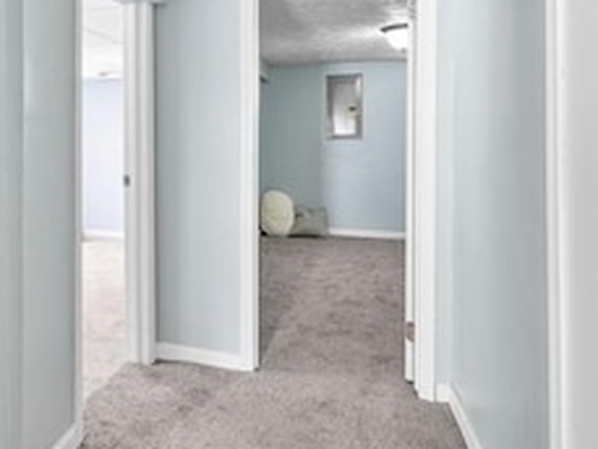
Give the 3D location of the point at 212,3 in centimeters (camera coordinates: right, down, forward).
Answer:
(-44, -111, 279)

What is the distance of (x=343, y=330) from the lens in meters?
3.85

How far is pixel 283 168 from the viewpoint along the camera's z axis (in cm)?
737

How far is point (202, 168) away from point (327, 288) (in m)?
2.11

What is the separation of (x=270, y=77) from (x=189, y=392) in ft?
16.3

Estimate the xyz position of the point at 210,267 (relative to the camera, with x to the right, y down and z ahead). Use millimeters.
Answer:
(-488, 200, 3049)

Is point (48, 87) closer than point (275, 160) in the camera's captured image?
Yes

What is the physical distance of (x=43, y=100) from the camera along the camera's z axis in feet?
5.84

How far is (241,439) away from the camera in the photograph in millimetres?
2436

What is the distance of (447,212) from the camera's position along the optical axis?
2.89 metres

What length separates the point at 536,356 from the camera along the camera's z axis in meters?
1.71

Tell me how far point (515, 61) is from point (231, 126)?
1456 mm

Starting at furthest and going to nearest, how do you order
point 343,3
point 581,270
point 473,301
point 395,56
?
point 395,56, point 343,3, point 473,301, point 581,270

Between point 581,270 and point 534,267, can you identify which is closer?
point 581,270

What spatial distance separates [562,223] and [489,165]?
0.68 m

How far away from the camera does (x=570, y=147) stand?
1430mm

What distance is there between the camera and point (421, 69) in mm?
2785

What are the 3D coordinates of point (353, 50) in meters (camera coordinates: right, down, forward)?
(0.50, -1.89, 6.39)

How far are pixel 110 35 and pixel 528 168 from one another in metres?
4.12

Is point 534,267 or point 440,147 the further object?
point 440,147

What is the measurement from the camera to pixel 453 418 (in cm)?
284

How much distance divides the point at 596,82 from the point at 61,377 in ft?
5.98

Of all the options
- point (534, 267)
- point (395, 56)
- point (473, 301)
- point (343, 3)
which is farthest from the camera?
point (395, 56)
